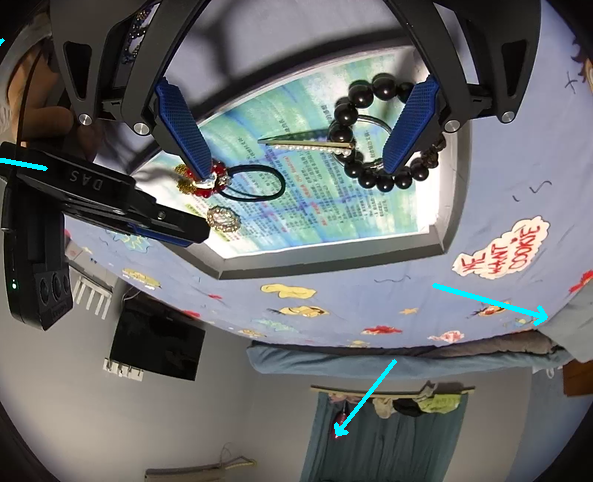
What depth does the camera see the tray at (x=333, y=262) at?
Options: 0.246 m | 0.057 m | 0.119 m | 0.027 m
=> 0.246 m
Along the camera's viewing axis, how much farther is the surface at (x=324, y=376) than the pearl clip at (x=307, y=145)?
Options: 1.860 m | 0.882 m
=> 1.860 m
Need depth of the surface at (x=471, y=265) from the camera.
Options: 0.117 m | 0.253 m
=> 0.253 m
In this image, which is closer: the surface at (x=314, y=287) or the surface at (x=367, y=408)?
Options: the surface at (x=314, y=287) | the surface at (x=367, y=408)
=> the surface at (x=314, y=287)
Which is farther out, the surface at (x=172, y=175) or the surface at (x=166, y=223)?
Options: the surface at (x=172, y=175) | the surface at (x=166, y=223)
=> the surface at (x=172, y=175)
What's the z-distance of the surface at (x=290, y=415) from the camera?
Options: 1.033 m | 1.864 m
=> 1.864 m
